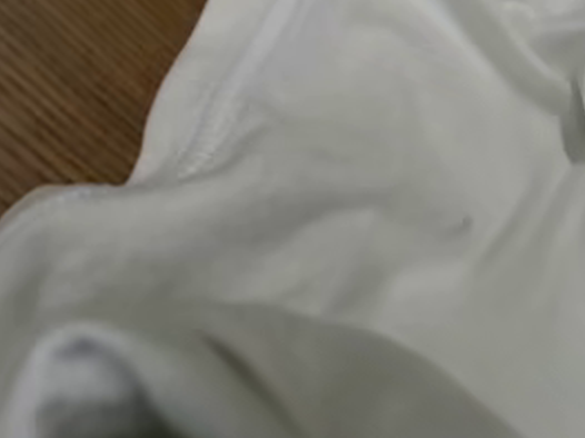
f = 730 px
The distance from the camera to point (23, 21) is 0.152 m.
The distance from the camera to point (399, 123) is 0.173 m.
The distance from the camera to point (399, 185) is 0.162 m.
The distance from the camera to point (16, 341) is 0.123 m.
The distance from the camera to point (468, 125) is 0.187 m.
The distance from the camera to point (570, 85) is 0.195 m.
